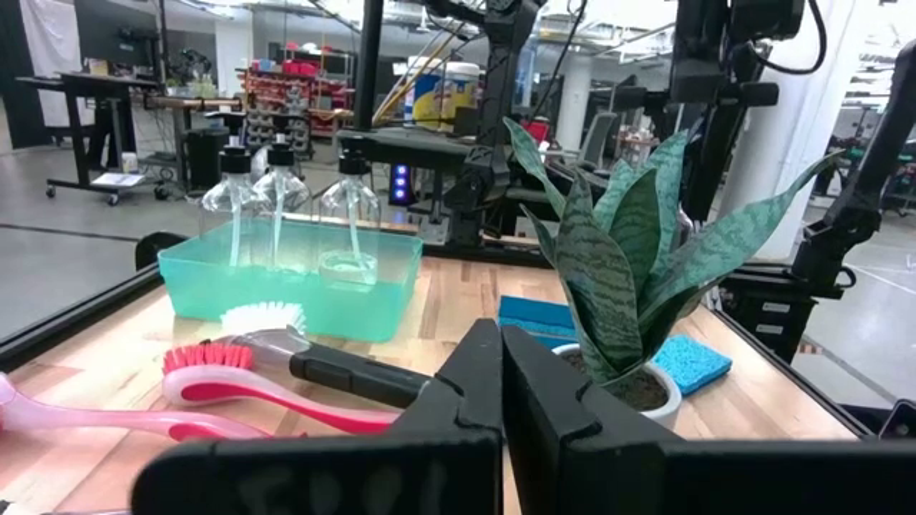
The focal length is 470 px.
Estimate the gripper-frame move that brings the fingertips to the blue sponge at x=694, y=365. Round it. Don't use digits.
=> Nine inches right; eight inches down; thirteen inches forward
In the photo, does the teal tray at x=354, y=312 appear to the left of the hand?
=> Yep
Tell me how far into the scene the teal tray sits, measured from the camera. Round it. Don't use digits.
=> Nineteen inches
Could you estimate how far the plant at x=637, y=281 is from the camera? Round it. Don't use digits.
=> Twelve inches
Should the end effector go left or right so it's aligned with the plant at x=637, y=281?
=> Right
